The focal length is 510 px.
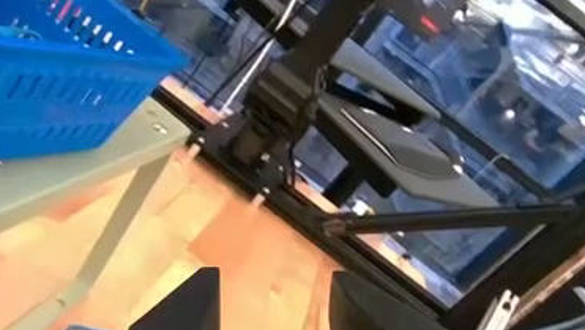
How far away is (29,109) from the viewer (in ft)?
0.552

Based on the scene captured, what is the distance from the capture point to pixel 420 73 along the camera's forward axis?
10.601ft

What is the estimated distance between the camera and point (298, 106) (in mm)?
633

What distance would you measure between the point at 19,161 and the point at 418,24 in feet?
4.227

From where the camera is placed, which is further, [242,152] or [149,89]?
[242,152]

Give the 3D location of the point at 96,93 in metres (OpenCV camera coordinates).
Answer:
(-0.076, -0.028, 0.191)

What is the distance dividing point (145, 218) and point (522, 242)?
44.9 centimetres

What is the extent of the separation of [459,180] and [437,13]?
1.409 feet

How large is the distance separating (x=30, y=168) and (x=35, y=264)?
0.196 metres

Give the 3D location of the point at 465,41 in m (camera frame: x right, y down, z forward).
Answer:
(0.984, -0.705, 3.159)

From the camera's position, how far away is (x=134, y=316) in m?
0.373

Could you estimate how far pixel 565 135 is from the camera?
3034 millimetres

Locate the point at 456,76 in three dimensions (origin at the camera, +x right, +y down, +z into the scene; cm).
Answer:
(94.1, -51.0, 317.8)

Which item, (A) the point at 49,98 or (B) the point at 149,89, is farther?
(B) the point at 149,89

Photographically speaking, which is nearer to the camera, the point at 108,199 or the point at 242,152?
the point at 108,199

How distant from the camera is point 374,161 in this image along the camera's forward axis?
99.9 centimetres

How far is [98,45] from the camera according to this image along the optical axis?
0.230 metres

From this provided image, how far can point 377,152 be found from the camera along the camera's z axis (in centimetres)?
100.9

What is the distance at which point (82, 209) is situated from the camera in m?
0.434

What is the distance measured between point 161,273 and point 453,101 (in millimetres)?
2980

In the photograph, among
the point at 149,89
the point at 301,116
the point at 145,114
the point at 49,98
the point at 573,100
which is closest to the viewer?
the point at 49,98

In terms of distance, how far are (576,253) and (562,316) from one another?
1.543 metres

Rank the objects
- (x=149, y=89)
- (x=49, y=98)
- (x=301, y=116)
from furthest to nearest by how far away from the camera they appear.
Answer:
(x=301, y=116)
(x=149, y=89)
(x=49, y=98)
